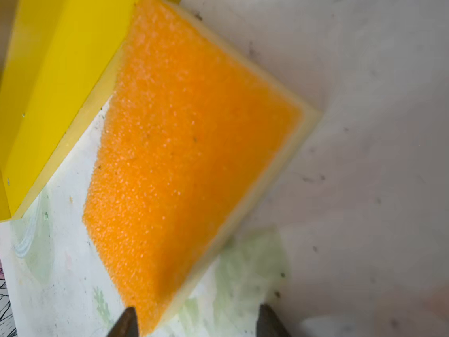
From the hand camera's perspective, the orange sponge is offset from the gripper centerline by 6 cm up.
